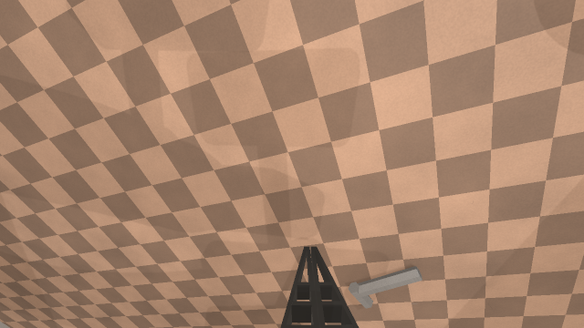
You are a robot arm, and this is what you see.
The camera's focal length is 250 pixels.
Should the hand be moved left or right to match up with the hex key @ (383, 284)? right
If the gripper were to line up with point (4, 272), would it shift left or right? left
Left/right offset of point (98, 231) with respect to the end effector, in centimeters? 16.1 cm left
